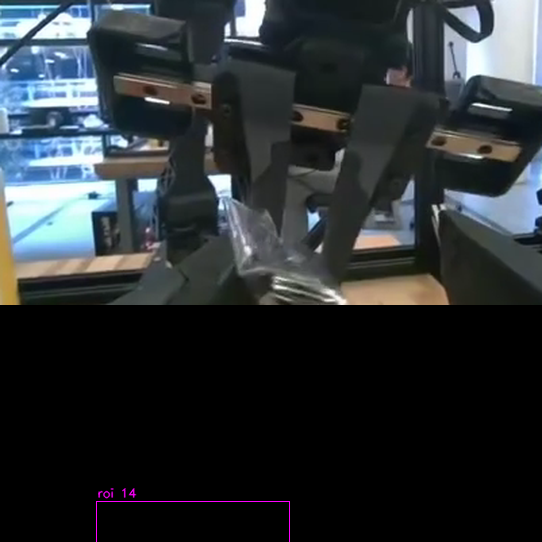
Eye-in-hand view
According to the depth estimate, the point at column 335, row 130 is 7 in from the camera.
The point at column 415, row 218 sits 25 in from the camera.
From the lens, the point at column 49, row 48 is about 175 in away.
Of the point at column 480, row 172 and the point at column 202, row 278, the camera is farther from the point at column 480, row 172.
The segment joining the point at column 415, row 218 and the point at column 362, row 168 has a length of 21 in.
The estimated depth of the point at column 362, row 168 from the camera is 6 in.
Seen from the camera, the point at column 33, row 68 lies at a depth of 175 in.
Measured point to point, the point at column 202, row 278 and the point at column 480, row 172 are 6 in apart.
